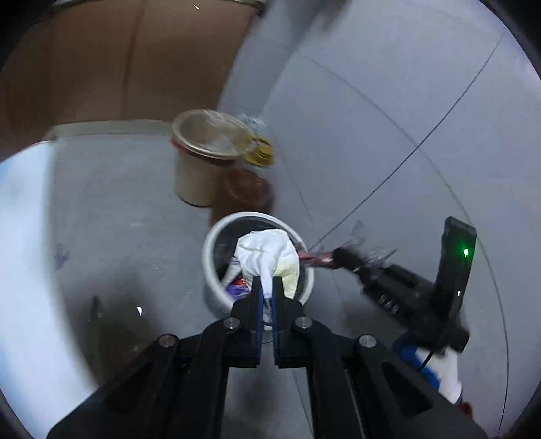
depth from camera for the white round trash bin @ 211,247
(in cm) About 39.3 centimeters.
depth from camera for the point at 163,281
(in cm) About 55.4 centimeters.
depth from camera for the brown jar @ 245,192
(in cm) About 57.2 centimeters.
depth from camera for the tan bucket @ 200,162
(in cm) About 55.8 centimeters.
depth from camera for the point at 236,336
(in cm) About 7.6 centimeters.
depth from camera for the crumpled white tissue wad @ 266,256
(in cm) About 13.0 centimeters.
